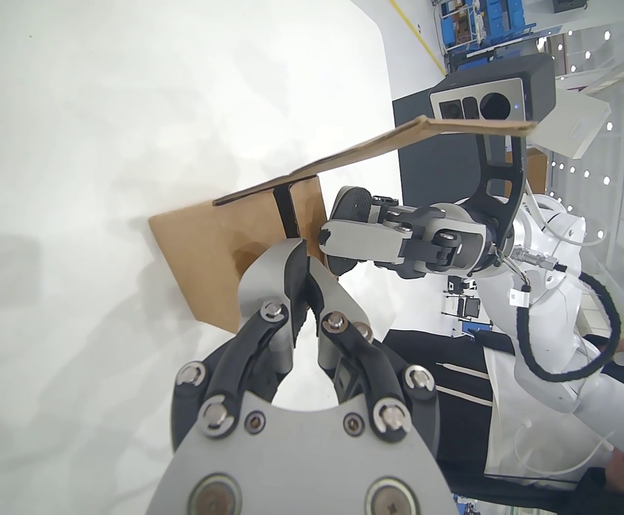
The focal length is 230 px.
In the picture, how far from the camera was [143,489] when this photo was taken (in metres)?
0.144

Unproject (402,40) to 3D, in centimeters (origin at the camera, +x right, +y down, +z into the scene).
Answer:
(119.7, -268.7, 265.4)

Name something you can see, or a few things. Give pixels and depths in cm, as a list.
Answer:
- carton (220, 259): 12.6 cm

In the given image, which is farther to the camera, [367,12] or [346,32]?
[367,12]

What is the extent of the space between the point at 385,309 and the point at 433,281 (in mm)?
4643

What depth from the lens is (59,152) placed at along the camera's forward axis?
0.114m

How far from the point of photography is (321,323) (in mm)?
88

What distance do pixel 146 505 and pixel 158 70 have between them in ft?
0.988

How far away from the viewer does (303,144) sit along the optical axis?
0.269m

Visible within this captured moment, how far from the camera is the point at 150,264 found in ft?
0.499

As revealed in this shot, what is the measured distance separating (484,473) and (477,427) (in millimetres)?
87

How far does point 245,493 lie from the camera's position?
1.82 inches

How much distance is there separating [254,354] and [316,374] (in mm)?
258

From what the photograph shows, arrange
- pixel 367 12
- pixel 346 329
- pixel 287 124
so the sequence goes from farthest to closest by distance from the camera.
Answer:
pixel 367 12, pixel 287 124, pixel 346 329

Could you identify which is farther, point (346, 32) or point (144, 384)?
point (346, 32)

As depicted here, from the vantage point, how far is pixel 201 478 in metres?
0.049

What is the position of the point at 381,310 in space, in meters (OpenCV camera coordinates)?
(0.155, 0.100, 0.467)

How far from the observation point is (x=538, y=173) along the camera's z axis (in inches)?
32.00
